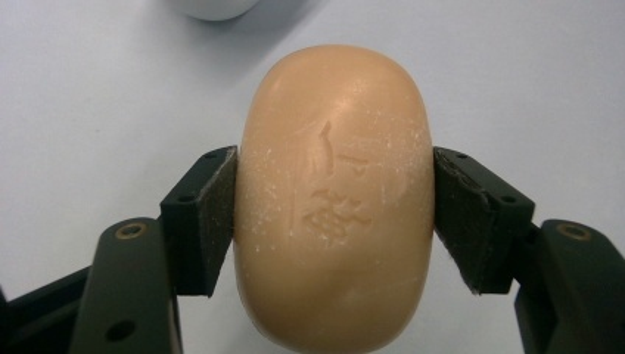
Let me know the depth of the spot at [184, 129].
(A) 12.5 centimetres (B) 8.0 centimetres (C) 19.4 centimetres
C
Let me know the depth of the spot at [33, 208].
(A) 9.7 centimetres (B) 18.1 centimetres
B
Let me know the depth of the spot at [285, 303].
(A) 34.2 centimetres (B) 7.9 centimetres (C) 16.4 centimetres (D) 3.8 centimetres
B
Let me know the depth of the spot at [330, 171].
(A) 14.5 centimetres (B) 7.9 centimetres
B
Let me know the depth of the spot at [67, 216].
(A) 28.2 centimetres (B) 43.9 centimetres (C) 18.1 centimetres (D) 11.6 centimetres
C
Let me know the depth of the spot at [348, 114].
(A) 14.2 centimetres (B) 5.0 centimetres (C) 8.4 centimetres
C
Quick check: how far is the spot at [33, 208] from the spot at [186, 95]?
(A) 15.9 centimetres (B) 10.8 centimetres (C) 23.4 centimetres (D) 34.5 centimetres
B
